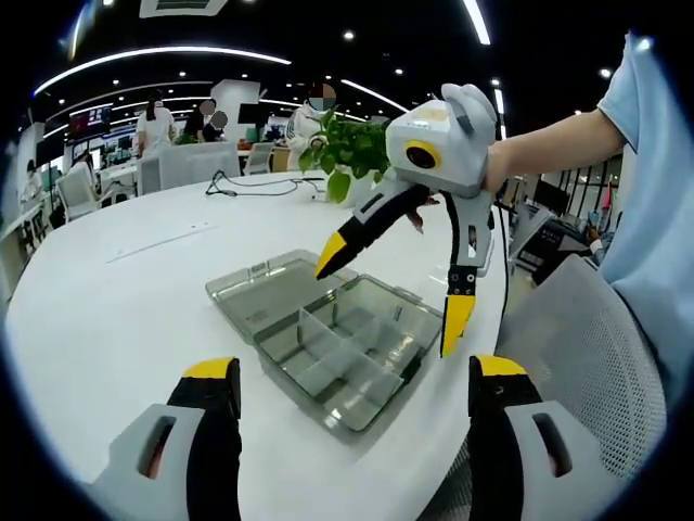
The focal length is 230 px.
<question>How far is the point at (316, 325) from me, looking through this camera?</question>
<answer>Roughly 19.2 centimeters.</answer>
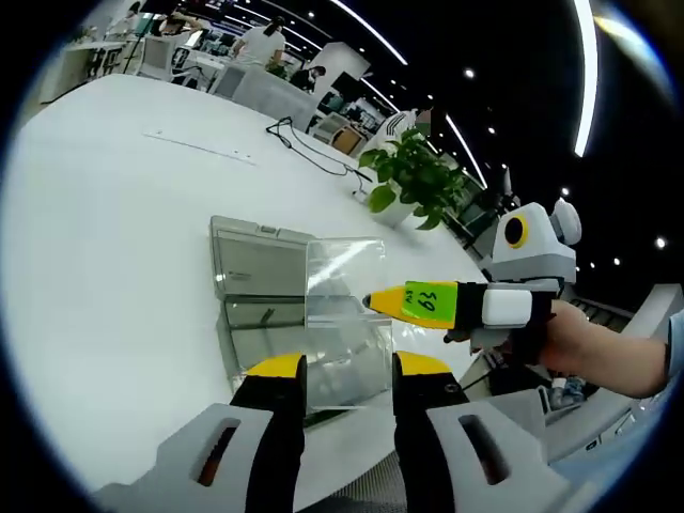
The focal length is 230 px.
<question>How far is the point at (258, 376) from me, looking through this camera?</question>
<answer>Roughly 8.3 centimeters.</answer>
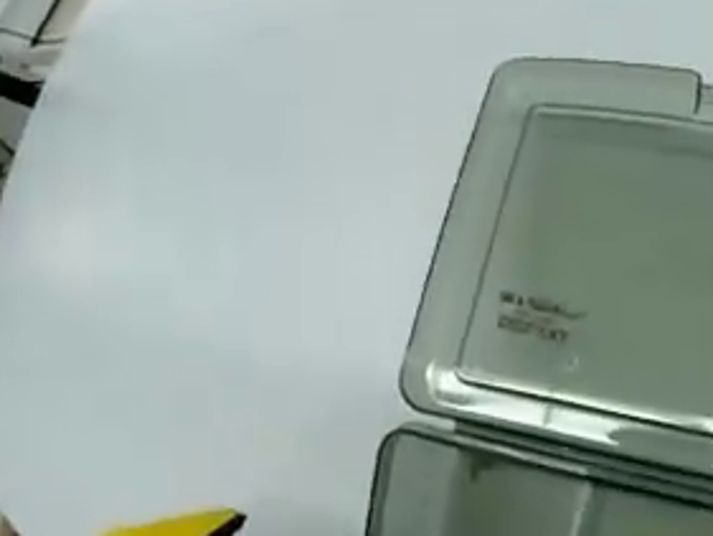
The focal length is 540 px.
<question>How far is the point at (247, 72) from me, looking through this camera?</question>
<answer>Roughly 29.8 centimeters.</answer>
